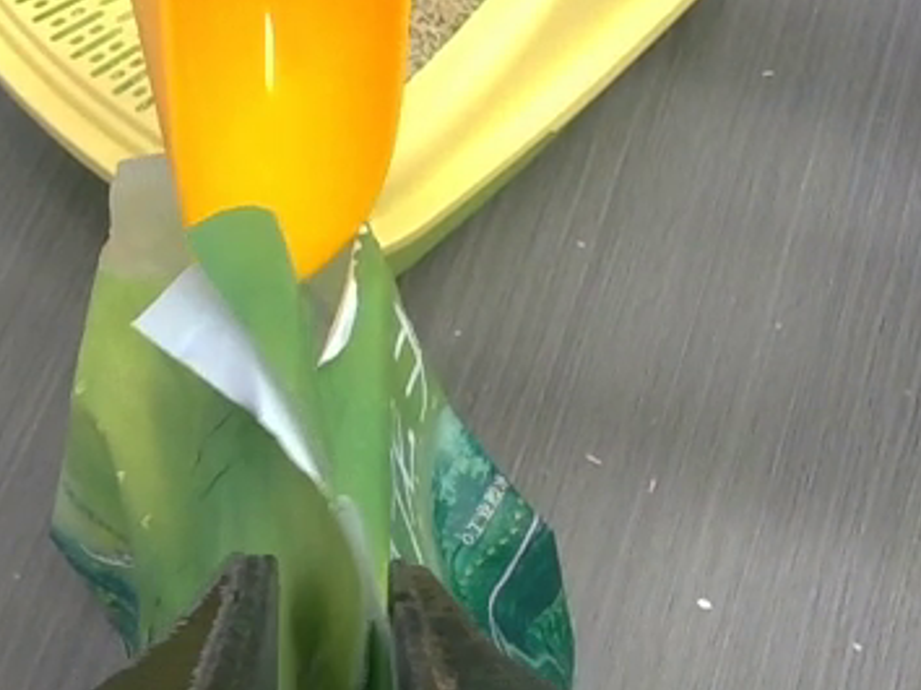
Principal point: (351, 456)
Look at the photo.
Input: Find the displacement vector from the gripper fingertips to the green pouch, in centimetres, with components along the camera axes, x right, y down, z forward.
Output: (-1.9, -3.6, 2.5)
